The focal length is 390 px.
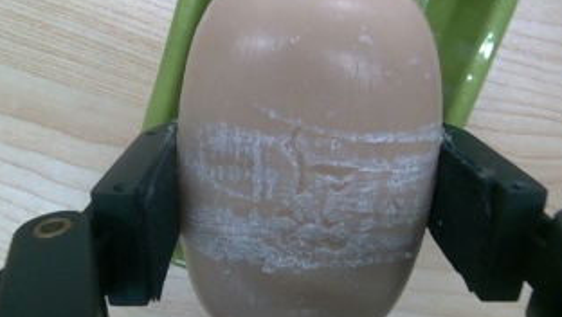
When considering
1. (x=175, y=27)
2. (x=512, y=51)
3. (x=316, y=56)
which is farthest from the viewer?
(x=512, y=51)

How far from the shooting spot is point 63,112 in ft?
0.495

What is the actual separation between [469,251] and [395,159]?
24 mm

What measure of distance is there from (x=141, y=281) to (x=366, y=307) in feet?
0.149

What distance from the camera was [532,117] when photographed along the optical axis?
0.150m

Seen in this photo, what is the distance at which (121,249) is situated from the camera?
69 millimetres

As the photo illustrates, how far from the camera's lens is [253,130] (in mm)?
72

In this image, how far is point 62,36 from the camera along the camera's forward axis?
14.4cm

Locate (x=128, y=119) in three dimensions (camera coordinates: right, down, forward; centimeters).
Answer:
(-5.9, -1.5, 14.9)

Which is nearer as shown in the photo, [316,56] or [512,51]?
[316,56]

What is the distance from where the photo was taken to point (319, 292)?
0.081 meters

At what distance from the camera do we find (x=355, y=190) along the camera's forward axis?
7.5cm

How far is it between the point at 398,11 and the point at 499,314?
0.497 feet

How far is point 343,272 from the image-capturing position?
0.261 ft

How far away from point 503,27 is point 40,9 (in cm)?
15.7

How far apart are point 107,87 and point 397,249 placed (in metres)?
0.121

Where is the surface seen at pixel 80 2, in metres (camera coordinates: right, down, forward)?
(-0.074, -0.058, 0.141)

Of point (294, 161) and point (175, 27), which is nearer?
point (294, 161)

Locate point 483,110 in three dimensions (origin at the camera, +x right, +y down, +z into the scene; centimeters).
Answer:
(7.8, -1.8, 15.0)

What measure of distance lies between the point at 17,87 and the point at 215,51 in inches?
4.70

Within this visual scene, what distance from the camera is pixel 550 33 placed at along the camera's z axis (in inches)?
5.60

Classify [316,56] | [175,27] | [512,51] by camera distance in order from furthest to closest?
[512,51] > [175,27] > [316,56]
